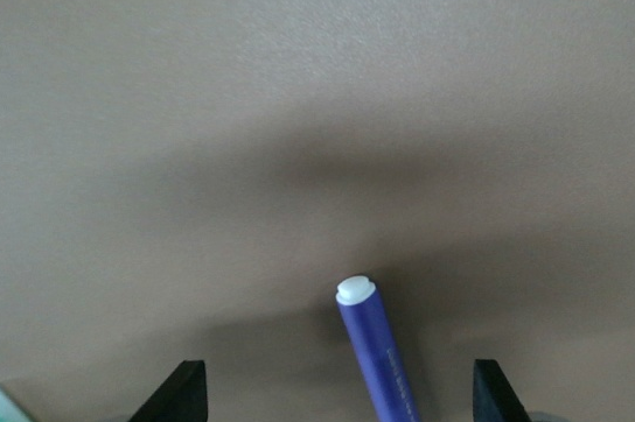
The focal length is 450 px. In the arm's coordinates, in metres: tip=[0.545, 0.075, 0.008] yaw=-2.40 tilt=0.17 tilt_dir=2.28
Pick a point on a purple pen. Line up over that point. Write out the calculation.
Purple pen: pixel (388, 382)
Spot straight below the gripper: (343, 344)
Offset right in the picture ≈ 0.017 m
Offset up in the picture ≈ -0.009 m
Picture right, in the arm's axes = (cos(yaw), sin(yaw)) = (cos(-2.40), sin(-2.40)) = (-0.737, -0.675)
Picture up, in the arm's axes = (-sin(yaw), cos(yaw)) = (0.675, -0.737)
Move = offset right × picture right + offset up × picture up = 0.017 × (-0.737, -0.675) + (-0.009) × (0.675, -0.737) = (-0.019, -0.005) m
New position = tip + move = (0.545, 0.075) + (-0.019, -0.005) = (0.526, 0.070) m
Length of the move = √((-0.019)² + (-0.005)²) = 0.01965 m
Lined up to begin with (within 0.02 m)? 0.01965 < 0.02, so yes
